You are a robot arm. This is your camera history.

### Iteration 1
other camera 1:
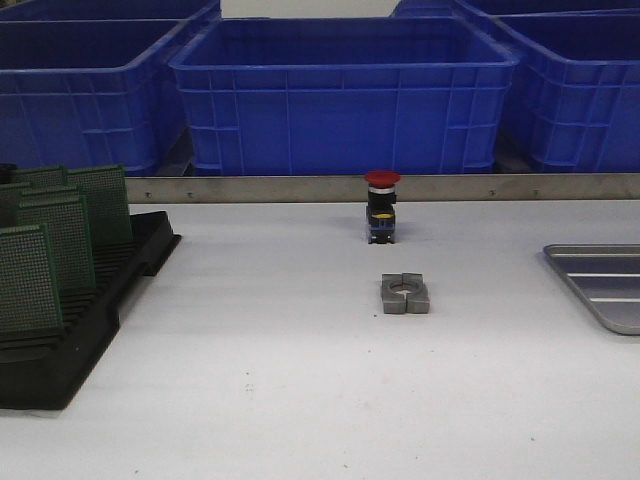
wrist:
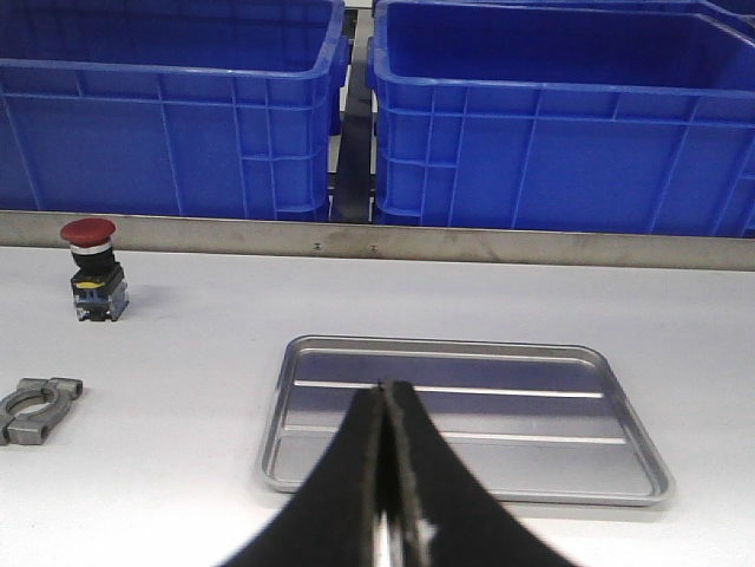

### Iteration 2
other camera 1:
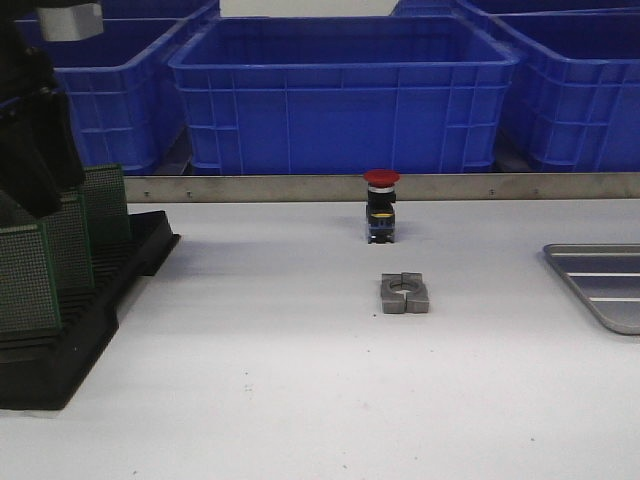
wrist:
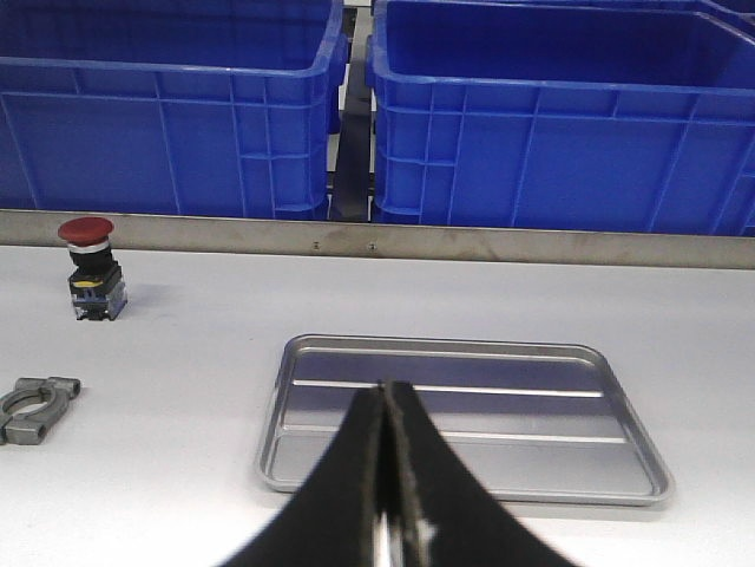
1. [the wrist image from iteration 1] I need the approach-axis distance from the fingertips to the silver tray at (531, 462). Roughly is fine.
Approximately 8 inches
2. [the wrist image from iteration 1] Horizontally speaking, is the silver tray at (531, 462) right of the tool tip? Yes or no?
Yes
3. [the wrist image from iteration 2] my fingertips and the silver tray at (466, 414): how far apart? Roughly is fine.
Approximately 11 inches
